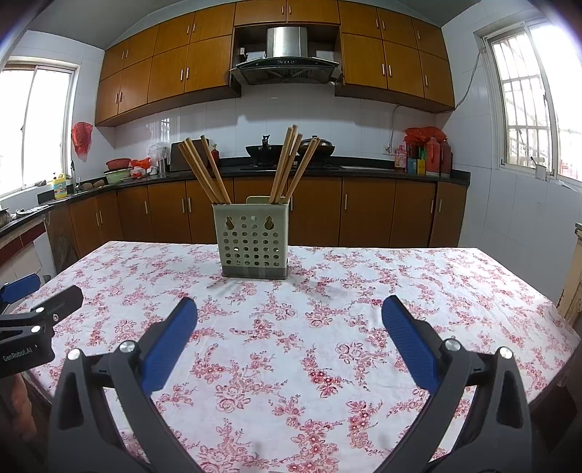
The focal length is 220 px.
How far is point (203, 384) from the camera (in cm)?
19.3
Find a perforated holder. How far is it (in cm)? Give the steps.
Pixel: (251, 230)
Edges: (250, 196), (250, 277)
Size in pixels = 277 − 196 = 81 px
Actual size ≈ 15.6 cm
Distance from the camera = focal length × actual size ÷ size in pixels = 220 × 15.6 ÷ 81 = 42.4 cm
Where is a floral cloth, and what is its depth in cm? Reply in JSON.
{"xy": [290, 375], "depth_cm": 21.5}
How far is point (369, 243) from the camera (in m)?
1.662
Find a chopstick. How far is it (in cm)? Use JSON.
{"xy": [221, 186], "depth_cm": 35.0}
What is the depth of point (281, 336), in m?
0.276
